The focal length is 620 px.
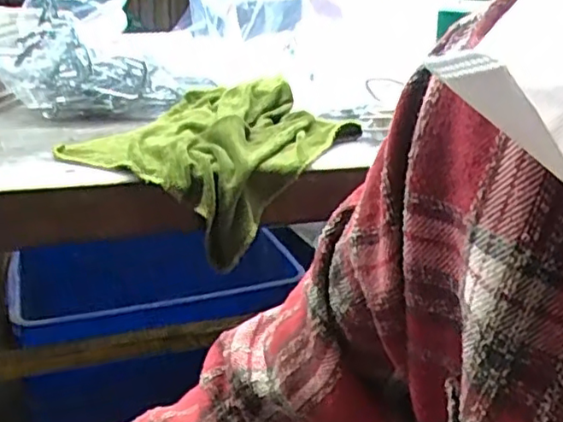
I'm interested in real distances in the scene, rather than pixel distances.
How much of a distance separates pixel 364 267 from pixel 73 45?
51.5cm

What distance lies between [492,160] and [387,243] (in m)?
0.071

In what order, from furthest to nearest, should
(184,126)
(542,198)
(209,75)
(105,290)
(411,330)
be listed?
(105,290)
(209,75)
(184,126)
(411,330)
(542,198)

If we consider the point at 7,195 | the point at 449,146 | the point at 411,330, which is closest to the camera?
the point at 449,146

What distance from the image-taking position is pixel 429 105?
0.253 m

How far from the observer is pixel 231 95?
68.9 cm

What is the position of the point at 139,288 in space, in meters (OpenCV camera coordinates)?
(-0.280, 0.153, 1.233)

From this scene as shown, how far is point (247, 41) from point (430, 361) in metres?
0.652

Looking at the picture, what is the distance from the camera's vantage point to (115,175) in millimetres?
505

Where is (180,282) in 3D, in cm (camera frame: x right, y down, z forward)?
(-20.3, 14.4, 125.8)

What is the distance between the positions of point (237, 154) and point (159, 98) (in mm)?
226

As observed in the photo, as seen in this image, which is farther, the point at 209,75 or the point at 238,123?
the point at 209,75

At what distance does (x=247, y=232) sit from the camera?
0.509 meters

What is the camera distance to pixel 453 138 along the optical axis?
0.244 meters

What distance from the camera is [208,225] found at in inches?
19.98

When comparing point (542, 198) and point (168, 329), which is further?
point (168, 329)

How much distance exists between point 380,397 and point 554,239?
0.149 m

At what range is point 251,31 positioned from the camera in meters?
0.838

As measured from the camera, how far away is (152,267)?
47.51 inches

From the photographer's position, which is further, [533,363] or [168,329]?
[168,329]

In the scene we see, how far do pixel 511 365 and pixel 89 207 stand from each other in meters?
0.371

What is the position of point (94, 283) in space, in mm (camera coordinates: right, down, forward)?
(-352, 136, 1181)

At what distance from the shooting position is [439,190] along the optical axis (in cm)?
25.4
